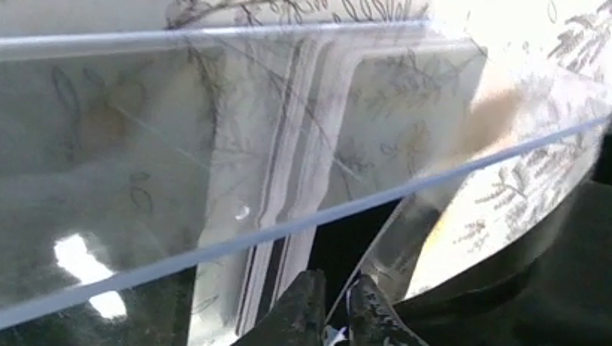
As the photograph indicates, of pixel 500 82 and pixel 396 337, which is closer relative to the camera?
pixel 396 337

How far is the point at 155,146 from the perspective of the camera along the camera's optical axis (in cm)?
13.4

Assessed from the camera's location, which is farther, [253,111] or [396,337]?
[253,111]

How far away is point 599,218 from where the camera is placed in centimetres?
6.9

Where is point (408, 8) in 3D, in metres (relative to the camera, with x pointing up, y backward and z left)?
(0.044, -0.171, -0.027)

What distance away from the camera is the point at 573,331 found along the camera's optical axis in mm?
63

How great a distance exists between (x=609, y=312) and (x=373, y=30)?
4.58 inches

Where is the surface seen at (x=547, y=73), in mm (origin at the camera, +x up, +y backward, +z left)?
(39, -249, -95)

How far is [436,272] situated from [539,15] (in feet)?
0.36

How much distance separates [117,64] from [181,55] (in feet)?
0.04

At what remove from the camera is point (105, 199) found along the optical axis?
13.1 cm

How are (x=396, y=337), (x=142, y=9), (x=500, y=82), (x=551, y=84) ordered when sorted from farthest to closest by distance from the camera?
(x=551, y=84) > (x=500, y=82) > (x=142, y=9) > (x=396, y=337)

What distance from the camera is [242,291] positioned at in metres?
0.17

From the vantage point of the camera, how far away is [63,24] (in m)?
0.11

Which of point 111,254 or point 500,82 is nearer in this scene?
point 111,254

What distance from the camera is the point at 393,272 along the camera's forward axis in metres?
0.23

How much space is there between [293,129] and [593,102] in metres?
0.20

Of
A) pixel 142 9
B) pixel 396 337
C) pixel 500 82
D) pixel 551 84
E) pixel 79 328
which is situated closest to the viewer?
pixel 396 337

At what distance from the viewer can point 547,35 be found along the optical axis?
0.768 feet

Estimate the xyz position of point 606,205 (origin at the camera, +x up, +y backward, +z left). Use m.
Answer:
(-0.004, -0.070, -0.034)

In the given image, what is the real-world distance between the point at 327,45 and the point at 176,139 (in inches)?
1.75

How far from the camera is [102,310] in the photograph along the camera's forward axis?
5.73 inches
